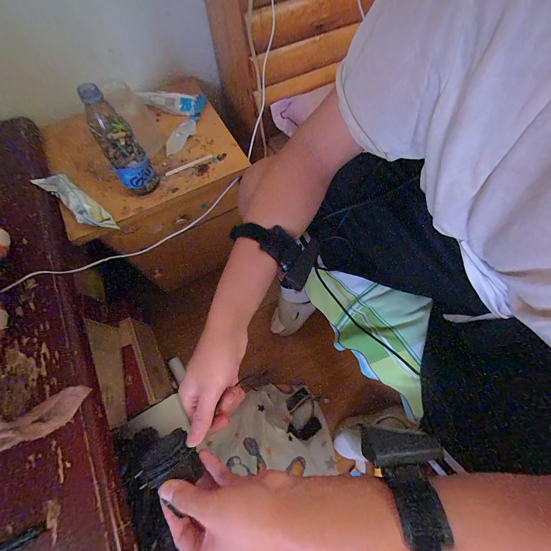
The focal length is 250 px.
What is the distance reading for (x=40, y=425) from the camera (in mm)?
329

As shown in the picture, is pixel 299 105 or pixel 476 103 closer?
pixel 476 103

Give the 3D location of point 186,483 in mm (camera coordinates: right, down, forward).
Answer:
(-87, 205, 249)

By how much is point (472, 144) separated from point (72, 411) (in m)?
0.574

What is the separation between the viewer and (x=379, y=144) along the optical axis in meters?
0.278

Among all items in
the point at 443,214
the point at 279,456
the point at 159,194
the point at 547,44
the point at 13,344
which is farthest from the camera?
the point at 279,456

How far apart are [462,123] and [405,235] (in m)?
0.179

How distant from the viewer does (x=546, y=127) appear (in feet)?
0.641

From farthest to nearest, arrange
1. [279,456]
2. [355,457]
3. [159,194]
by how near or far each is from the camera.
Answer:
[355,457], [279,456], [159,194]

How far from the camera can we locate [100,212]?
1.628 feet

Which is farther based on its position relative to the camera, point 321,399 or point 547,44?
point 321,399

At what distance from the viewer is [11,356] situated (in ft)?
1.248

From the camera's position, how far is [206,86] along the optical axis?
0.717 meters

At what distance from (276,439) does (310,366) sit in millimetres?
279

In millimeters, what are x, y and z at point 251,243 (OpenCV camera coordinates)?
(-28, -39, 304)

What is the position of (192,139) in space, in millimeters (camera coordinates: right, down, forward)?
(-193, -316, 588)

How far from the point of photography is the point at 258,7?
0.435 meters

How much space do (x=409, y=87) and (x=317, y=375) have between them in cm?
79.3

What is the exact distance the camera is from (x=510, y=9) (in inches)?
6.35

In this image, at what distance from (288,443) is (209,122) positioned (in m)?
0.789

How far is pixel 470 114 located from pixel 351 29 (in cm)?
51.8

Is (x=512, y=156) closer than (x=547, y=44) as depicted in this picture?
No

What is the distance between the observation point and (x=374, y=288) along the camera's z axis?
0.512 m
